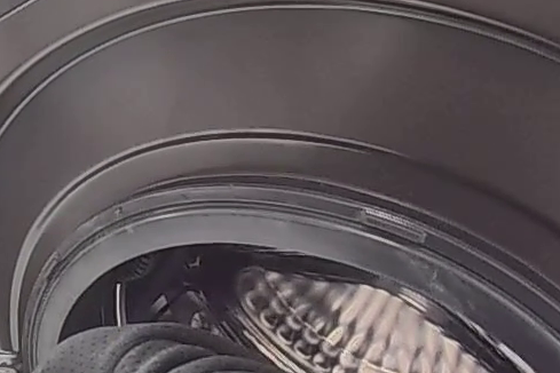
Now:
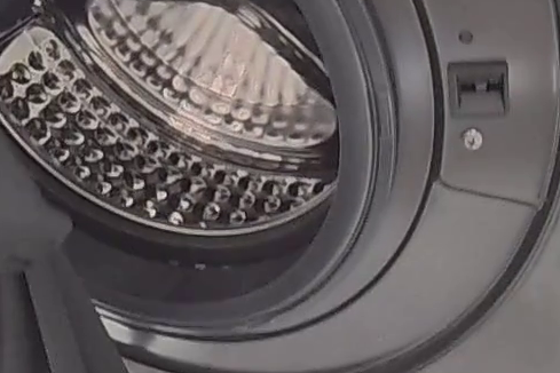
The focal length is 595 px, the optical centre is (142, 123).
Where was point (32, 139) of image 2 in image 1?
out of view
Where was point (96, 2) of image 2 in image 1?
[251, 279]
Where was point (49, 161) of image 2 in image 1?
out of view
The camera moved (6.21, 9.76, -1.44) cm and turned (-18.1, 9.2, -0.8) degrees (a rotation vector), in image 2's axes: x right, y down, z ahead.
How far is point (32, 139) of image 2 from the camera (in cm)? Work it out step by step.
Match in image 1: out of view, so can't triangulate
Depth by eye ~ 48.1 cm
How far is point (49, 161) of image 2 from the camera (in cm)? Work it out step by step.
Match in image 1: out of view, so can't triangulate
Depth by eye ~ 47.7 cm
